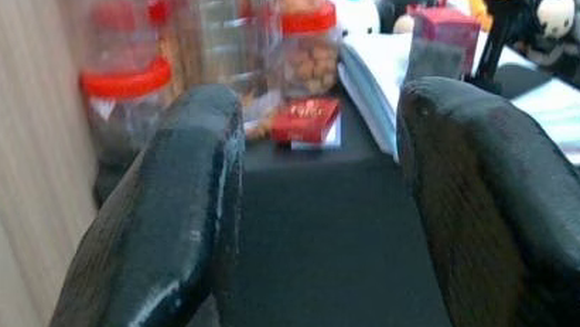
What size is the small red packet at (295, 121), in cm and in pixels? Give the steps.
Physical size ≈ 7.6 cm
Endpoints: (272, 121), (334, 121)
Size in the image = 334 - 272 = 62 px
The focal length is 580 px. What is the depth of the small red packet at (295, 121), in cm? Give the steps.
Depth = focal length × physical size / size in the image = 580 × 7.6 / 62 = 71.1 cm
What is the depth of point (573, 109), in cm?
61.2
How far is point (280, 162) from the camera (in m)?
0.670
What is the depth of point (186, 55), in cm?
71.0
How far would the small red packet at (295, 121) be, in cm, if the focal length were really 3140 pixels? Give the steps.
Depth = focal length × physical size / size in the image = 3140 × 7.6 / 62 = 384.9 cm
